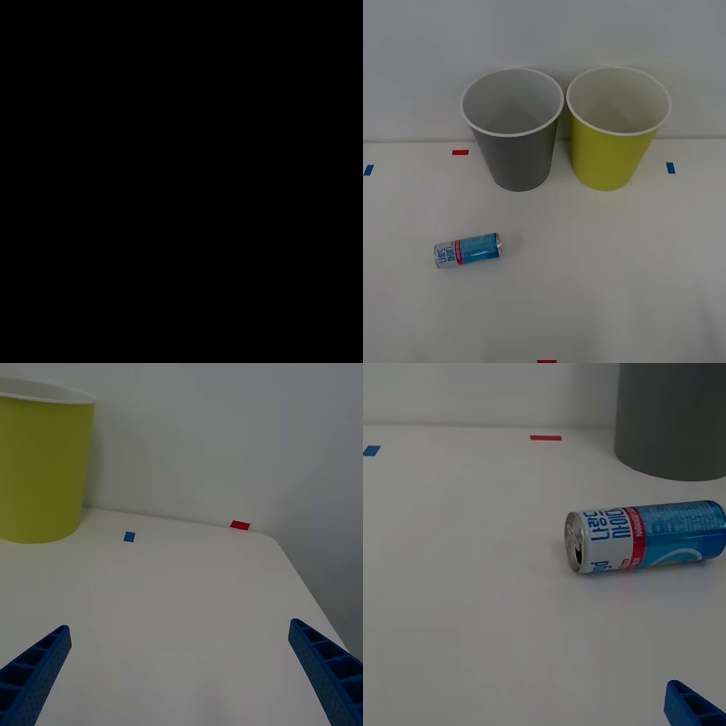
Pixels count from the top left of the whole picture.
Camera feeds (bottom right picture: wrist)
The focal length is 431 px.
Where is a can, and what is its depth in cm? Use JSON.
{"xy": [648, 537], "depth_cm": 35.0}
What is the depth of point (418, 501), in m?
0.474
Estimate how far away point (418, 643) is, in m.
0.311
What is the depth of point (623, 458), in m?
0.553
